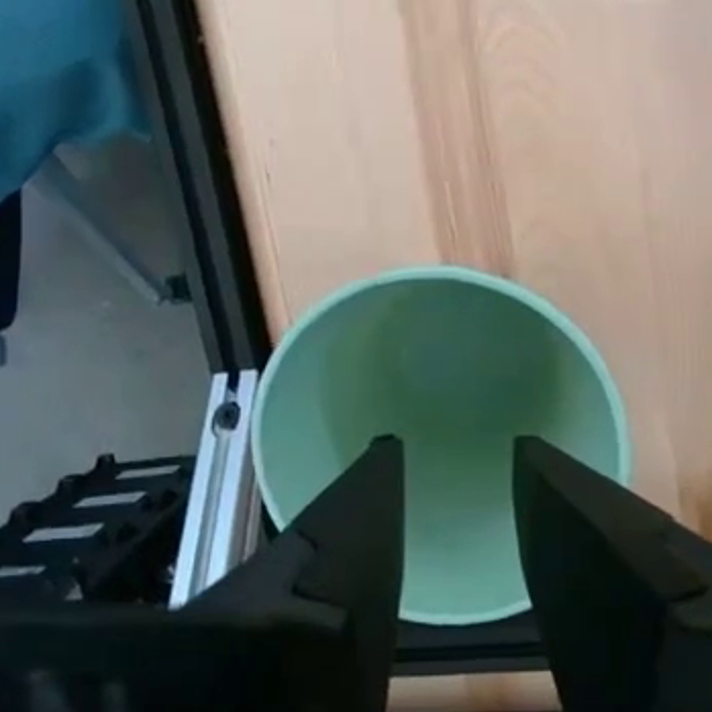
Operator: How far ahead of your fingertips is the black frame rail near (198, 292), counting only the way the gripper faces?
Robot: Approx. 0.157 meters.
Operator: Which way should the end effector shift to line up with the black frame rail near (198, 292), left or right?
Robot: Looks like left.
